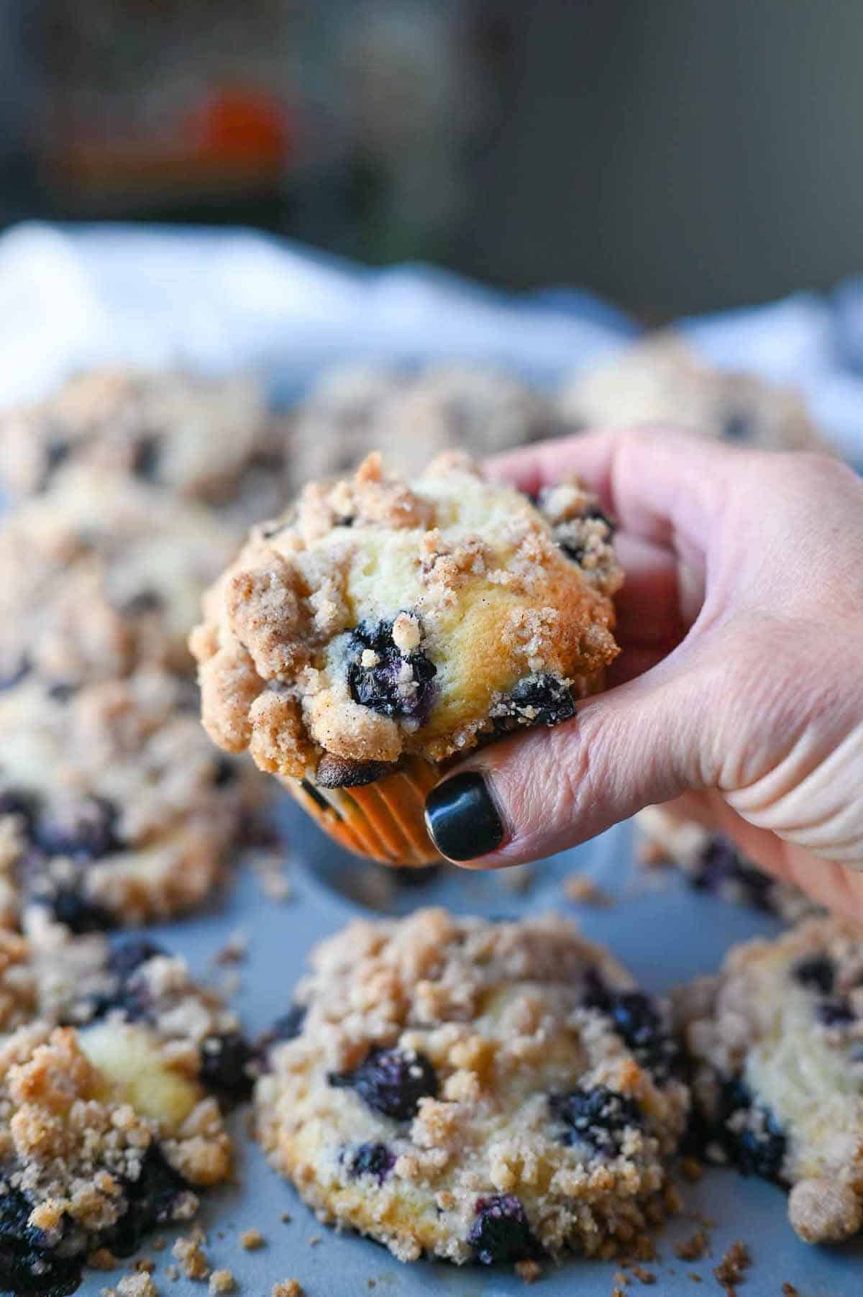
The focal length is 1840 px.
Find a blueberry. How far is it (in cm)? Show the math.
Location: (390, 1082)
Edge pixels: (328, 1078), (437, 1085)
Apparent span = √((437 - 328)² + (1085 - 1078)²) = 109 px
Physical span ≈ 2.1 cm
Depth = focal length × physical span / apparent span = 1840 × 2.1 / 109 = 35.4 cm
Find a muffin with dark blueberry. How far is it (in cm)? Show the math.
Location: (405, 637)
Edge pixels: (218, 742), (610, 524)
Apparent span = √((610 - 218)² + (742 - 524)²) = 449 px
Physical span ≈ 8.0 cm
Depth = focal length × physical span / apparent span = 1840 × 8.0 / 449 = 32.8 cm
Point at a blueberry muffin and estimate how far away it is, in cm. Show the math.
Location: (473, 1093)
Edge pixels: (267, 1049), (679, 1135)
Apparent span = √((679 - 267)² + (1135 - 1049)²) = 421 px
Physical span ≈ 8.0 cm
Depth = focal length × physical span / apparent span = 1840 × 8.0 / 421 = 35.0 cm
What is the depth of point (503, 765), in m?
0.316
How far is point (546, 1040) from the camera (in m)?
0.357
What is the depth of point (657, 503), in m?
0.392
